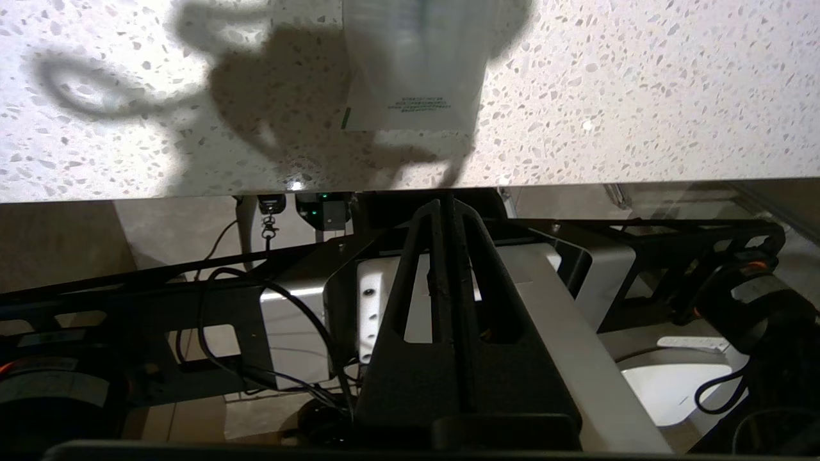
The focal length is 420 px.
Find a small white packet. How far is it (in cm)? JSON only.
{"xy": [417, 40], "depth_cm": 17.5}
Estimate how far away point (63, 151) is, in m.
0.176
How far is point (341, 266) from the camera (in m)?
0.364
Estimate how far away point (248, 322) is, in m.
0.359
